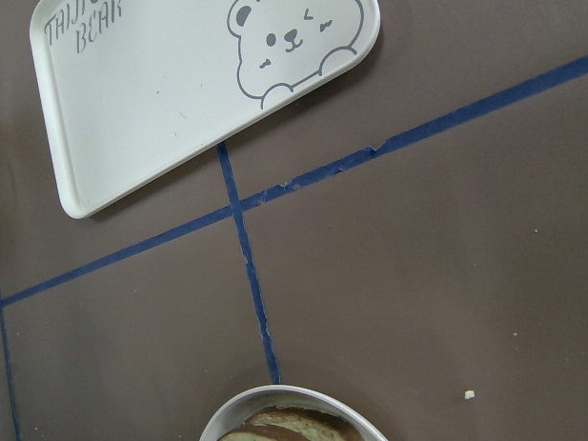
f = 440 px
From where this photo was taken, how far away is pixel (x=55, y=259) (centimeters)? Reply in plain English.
About 50.6 cm.
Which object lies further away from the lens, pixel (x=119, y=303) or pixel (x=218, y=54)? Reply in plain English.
That's pixel (x=119, y=303).
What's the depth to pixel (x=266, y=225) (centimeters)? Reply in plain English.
About 35.9 cm.
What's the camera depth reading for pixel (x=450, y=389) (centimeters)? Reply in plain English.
Approximately 28.5 cm.
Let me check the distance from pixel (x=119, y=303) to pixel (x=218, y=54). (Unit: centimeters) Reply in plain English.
Roughly 26.3 cm in a straight line.
